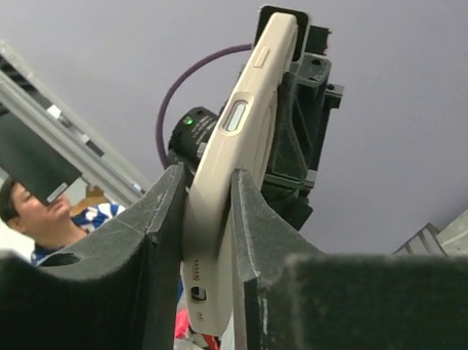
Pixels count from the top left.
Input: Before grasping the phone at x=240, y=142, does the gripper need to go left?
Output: No
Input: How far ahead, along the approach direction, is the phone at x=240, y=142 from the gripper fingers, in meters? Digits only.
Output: 0.009
